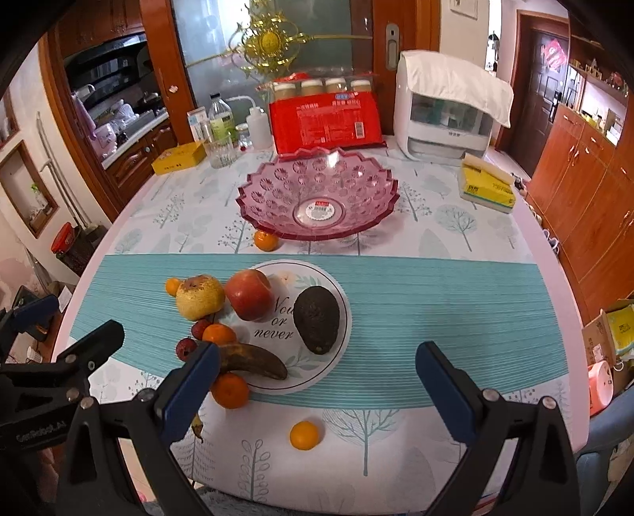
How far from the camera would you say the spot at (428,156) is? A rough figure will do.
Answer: About 0.54 m
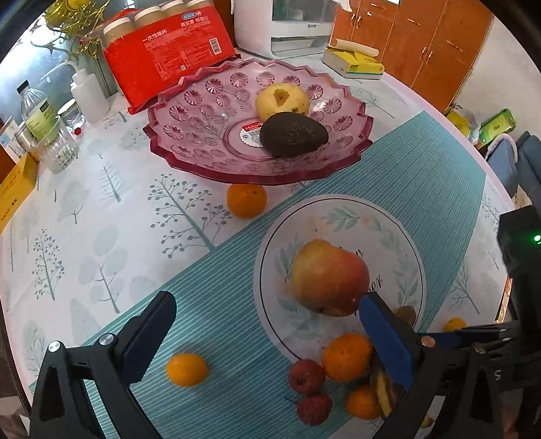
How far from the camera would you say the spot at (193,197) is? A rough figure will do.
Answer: About 0.24 m
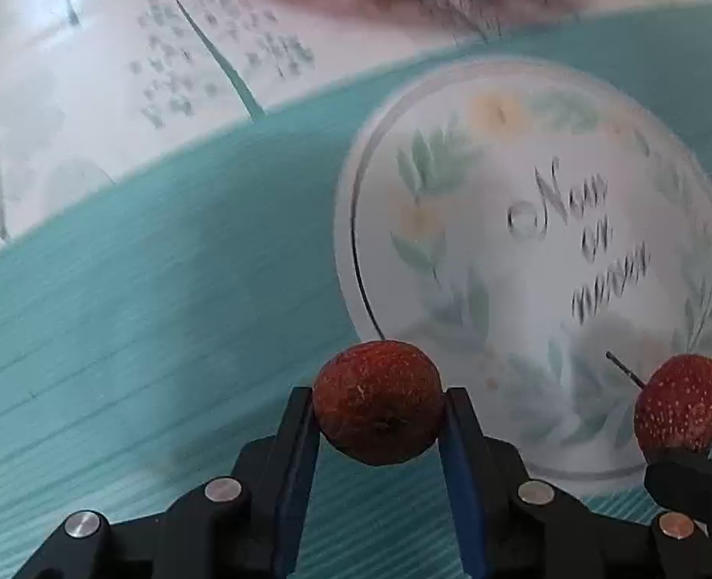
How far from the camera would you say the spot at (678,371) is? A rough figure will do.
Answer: About 0.11 m
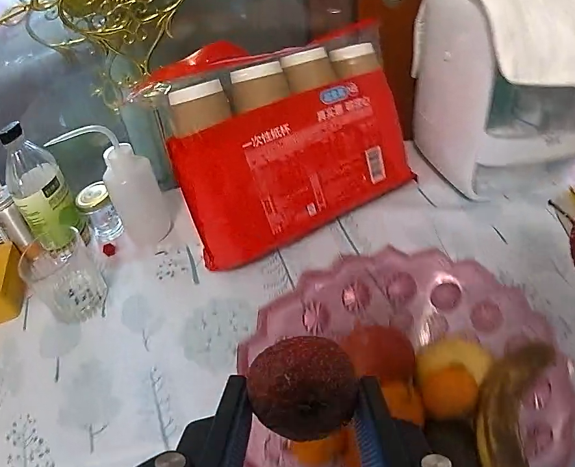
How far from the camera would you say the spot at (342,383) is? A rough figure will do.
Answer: About 0.10 m
